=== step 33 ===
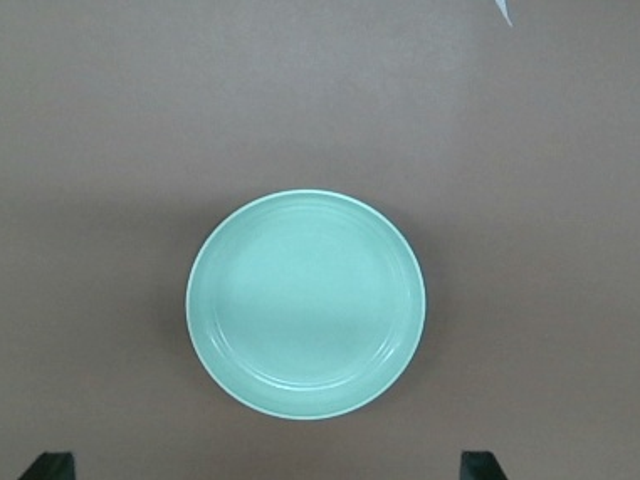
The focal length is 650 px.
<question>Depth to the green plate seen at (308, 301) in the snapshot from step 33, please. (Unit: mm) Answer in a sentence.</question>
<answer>Looking through the camera, the green plate seen at (308, 301) in the snapshot from step 33 is about 556mm away.</answer>
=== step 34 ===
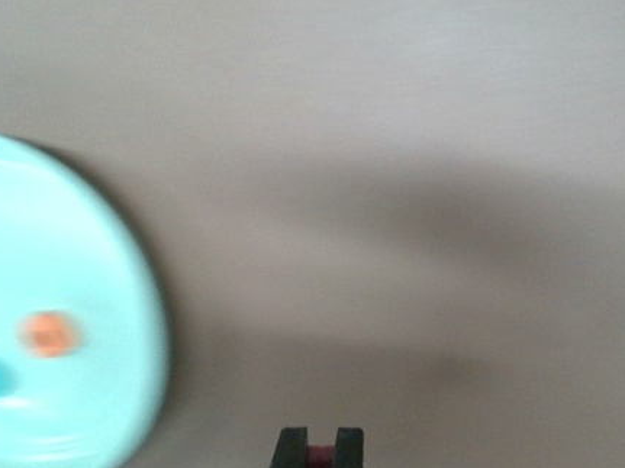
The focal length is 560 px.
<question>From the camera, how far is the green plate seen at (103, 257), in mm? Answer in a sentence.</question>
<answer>Relative to the camera, the green plate seen at (103, 257) sits at a depth of 289mm.</answer>
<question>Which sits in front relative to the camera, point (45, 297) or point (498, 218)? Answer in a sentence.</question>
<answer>In the depth comparison of point (45, 297) and point (498, 218), the closer one is point (498, 218).</answer>
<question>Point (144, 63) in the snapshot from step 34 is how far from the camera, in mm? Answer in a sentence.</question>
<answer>The range from the camera to point (144, 63) in the snapshot from step 34 is 269mm.</answer>
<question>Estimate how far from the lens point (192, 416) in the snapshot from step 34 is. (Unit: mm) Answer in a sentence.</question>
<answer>Relative to the camera, point (192, 416) in the snapshot from step 34 sits at a depth of 304mm.</answer>
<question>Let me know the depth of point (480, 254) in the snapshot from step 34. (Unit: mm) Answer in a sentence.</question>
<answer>From the lens, point (480, 254) in the snapshot from step 34 is about 250mm away.</answer>
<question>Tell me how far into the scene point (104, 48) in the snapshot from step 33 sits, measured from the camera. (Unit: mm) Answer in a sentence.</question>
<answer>Point (104, 48) in the snapshot from step 33 lies at roughly 514mm from the camera.</answer>
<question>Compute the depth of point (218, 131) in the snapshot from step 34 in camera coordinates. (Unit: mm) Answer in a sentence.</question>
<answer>By my estimate, point (218, 131) in the snapshot from step 34 is 267mm from the camera.</answer>
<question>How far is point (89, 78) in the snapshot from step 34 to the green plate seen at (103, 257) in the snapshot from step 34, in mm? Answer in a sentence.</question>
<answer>The distance of point (89, 78) in the snapshot from step 34 from the green plate seen at (103, 257) in the snapshot from step 34 is about 86mm.</answer>
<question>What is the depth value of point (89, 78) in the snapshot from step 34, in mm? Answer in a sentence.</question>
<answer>The z-distance from the camera to point (89, 78) in the snapshot from step 34 is 277mm.</answer>
